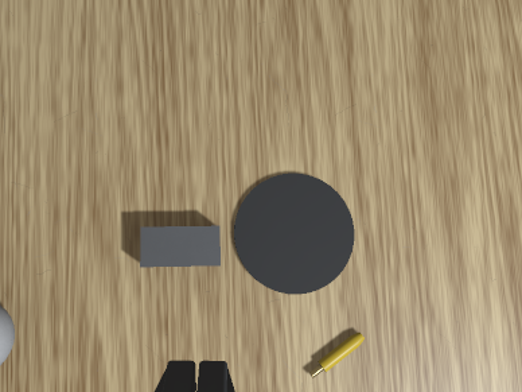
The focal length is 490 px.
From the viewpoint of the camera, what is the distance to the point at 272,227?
15.71 inches

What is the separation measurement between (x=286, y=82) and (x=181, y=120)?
95 millimetres

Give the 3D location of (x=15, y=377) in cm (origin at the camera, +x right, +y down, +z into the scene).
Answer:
(-19.0, 14.1, 36.8)

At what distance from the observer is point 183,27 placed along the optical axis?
16.38 inches

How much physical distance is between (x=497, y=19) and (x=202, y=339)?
375 mm

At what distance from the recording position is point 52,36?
1.323 ft

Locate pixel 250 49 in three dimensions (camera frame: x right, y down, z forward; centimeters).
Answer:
(-0.9, -12.6, 42.0)

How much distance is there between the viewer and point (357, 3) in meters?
0.435

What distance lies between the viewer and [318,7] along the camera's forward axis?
43.1 cm

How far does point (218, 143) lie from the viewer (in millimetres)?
407

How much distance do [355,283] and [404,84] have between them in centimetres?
17.6

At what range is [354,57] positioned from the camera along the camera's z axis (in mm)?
429

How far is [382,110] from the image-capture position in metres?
0.425
